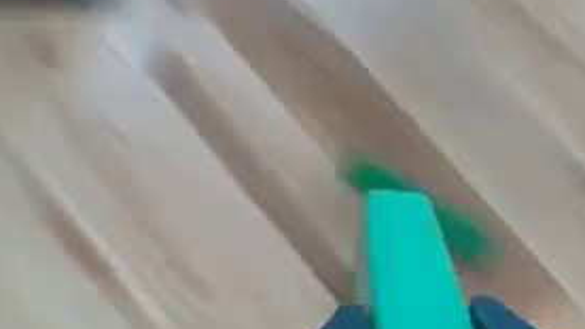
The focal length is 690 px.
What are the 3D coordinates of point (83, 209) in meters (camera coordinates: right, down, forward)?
(-0.115, 0.025, 0.393)

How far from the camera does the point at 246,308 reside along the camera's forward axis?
0.357 m

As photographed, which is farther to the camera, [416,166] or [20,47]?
[20,47]

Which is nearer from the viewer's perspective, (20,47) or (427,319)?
(427,319)

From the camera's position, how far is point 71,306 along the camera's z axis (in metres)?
0.393

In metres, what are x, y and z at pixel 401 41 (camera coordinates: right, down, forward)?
(0.054, -0.059, 0.338)

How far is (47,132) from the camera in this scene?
403 mm

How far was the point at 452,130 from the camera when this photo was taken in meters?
0.327

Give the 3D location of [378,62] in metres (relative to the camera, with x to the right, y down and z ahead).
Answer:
(0.043, -0.050, 0.341)

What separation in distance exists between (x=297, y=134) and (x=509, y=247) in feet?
0.389

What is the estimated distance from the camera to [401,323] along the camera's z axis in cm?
9.2

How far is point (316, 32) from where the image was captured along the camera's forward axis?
352 mm

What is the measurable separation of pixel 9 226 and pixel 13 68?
0.090 meters

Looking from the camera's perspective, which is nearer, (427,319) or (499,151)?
(427,319)

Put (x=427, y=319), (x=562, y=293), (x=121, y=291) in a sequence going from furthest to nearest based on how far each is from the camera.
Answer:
(x=121, y=291)
(x=562, y=293)
(x=427, y=319)

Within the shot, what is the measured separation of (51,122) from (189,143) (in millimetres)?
87

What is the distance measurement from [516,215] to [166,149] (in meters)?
0.185

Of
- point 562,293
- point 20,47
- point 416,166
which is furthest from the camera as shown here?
point 20,47

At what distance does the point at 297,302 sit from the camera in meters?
0.348

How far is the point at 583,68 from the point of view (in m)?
0.309

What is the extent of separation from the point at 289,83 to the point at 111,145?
0.352 feet

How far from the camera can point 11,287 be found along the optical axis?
1.332 feet

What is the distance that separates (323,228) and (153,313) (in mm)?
107
